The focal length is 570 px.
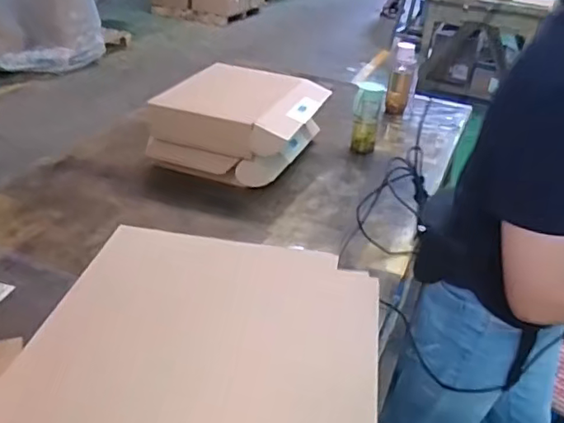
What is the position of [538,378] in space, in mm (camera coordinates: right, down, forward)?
(514, 334, 1095)

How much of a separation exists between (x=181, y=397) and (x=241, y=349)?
0.313 feet

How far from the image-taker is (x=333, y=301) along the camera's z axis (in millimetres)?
763

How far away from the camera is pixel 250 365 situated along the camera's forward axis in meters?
0.729

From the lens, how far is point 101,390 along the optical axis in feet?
2.101

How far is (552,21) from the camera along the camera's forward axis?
69.8 cm

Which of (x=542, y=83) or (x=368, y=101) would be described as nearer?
(x=542, y=83)

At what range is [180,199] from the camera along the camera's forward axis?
4.119 feet

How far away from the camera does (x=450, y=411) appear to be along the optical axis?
99.6 cm

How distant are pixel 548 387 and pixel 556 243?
1.821ft

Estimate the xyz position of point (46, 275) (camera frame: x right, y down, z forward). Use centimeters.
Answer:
(-38.9, 10.8, 95.5)

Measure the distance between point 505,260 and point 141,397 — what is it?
0.484 meters

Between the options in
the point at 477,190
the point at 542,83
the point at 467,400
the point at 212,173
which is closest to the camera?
the point at 542,83

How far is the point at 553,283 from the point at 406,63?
1.156 metres

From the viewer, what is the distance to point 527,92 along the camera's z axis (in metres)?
0.727

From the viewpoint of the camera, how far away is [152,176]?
50.39 inches

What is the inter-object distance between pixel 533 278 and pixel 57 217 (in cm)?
92.7

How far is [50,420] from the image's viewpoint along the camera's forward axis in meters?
0.591

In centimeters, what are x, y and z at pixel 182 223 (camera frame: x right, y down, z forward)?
(-20.5, 2.7, 118.8)

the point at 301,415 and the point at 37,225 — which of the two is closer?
the point at 301,415

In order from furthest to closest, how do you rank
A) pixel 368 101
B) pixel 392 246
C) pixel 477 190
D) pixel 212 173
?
pixel 368 101
pixel 212 173
pixel 392 246
pixel 477 190

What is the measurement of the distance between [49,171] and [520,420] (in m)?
1.113

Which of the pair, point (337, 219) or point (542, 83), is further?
point (337, 219)
